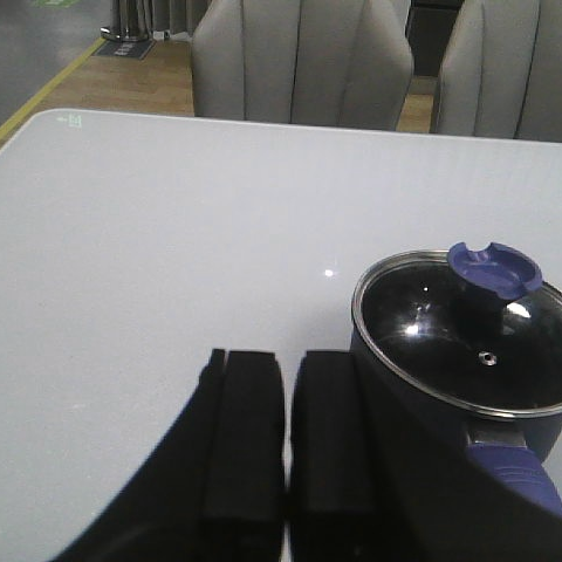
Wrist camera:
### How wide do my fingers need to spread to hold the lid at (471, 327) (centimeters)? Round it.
About 11 centimeters across.

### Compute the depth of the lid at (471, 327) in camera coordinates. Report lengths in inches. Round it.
I'd say 15 inches.

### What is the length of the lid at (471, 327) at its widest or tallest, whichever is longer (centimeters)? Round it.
around 16 centimeters

